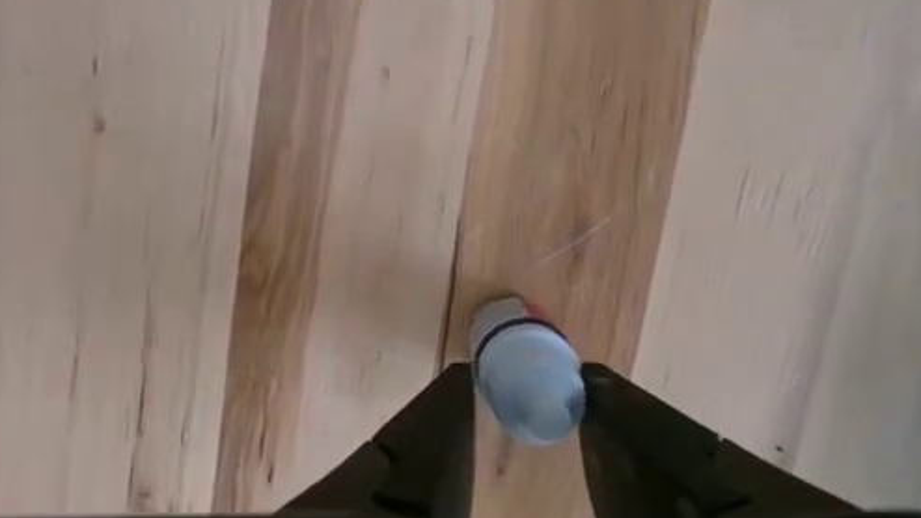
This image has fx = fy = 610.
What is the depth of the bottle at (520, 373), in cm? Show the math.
True size ~ 1.6 cm
Endpoints: (485, 397), (568, 343)
Size in pixels = sqrt((568 - 485)**2 + (397 - 343)**2) = 99 px
Depth = focal length * true size / size in pixels = 610 * 1.6 / 99 = 9.9 cm
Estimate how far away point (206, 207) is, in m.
0.125
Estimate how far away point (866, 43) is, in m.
0.129
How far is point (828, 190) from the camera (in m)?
0.133
